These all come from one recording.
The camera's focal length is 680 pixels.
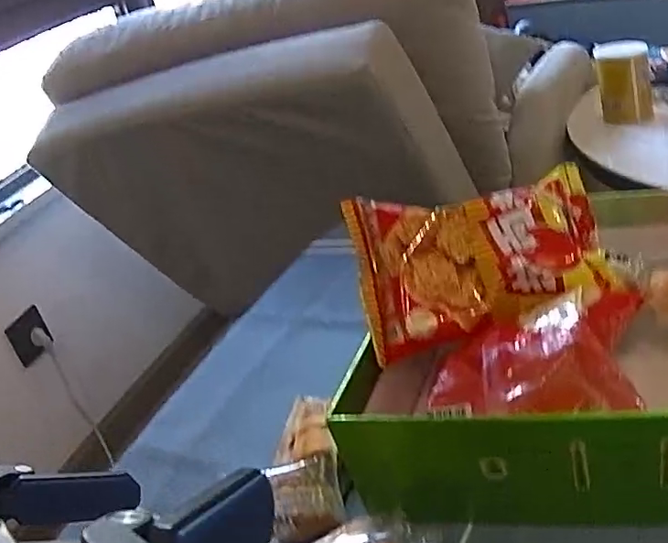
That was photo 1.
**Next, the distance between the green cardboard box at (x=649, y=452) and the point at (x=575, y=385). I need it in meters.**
0.043

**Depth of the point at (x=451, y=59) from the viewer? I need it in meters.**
0.690

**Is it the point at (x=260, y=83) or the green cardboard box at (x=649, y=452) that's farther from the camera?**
point at (x=260, y=83)

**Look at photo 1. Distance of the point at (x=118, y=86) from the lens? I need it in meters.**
0.783

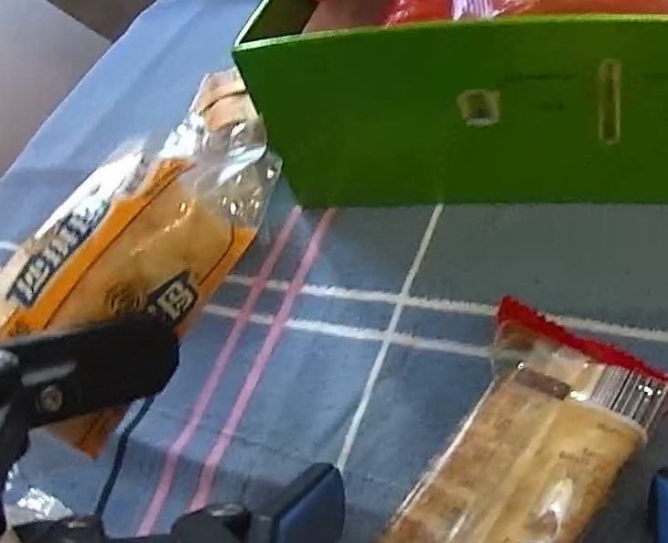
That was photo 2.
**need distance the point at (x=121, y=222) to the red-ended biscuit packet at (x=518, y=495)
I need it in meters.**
0.101

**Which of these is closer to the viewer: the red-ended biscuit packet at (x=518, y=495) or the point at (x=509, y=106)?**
red-ended biscuit packet at (x=518, y=495)

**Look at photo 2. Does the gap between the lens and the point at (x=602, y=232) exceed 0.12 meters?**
yes

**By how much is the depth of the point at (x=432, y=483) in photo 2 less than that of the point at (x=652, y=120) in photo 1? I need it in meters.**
0.804

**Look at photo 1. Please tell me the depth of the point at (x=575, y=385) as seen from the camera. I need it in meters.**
0.265

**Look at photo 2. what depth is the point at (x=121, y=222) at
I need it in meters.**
0.146

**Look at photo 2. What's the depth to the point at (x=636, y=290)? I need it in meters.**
0.179

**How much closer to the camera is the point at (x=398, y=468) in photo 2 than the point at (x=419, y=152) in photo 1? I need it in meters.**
0.498

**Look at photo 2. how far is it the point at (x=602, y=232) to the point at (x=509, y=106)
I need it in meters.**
0.049

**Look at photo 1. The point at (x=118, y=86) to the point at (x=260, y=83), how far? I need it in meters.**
0.247

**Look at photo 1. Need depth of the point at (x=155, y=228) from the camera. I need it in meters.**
0.927

